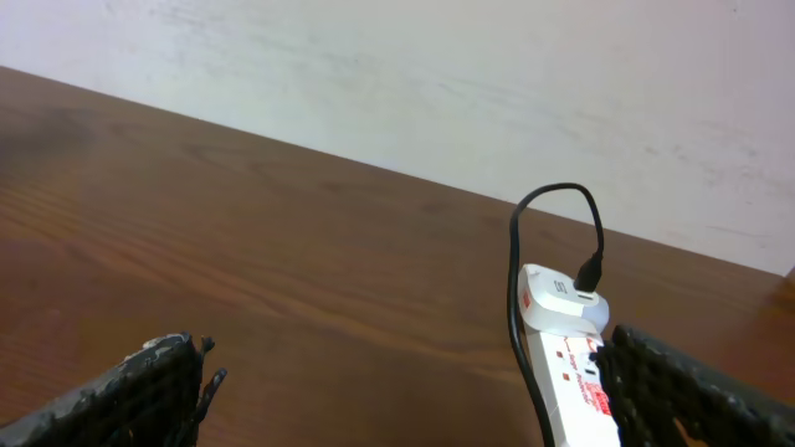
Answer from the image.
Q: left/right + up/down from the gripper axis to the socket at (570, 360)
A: 13.8 cm right, 15.9 cm down
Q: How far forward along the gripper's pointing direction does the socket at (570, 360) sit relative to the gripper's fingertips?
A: 17.1 cm
